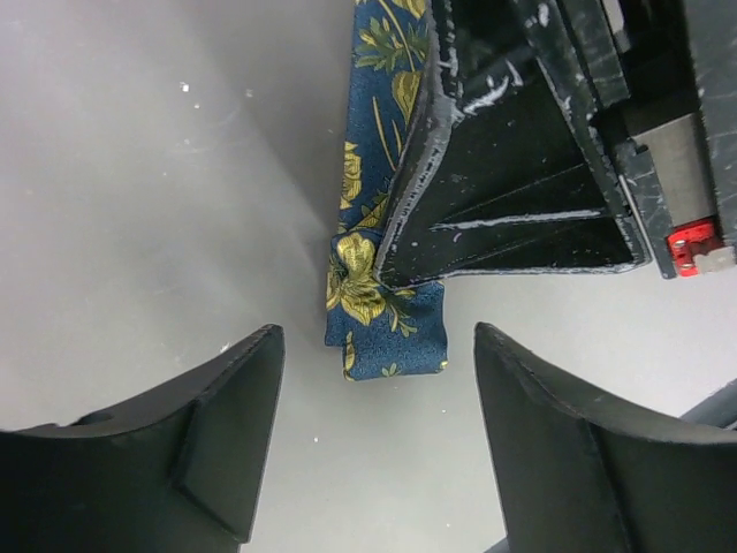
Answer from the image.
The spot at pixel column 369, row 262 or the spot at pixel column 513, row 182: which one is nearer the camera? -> spot at pixel column 513, row 182
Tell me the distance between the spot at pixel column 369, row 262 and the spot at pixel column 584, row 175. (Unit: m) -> 0.071
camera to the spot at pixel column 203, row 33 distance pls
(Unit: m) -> 0.150
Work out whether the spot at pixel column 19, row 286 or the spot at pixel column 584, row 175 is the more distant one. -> spot at pixel column 19, row 286
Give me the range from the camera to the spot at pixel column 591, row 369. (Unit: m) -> 0.193
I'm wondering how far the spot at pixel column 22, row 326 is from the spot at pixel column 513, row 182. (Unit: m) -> 0.172
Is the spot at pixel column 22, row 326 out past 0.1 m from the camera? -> yep
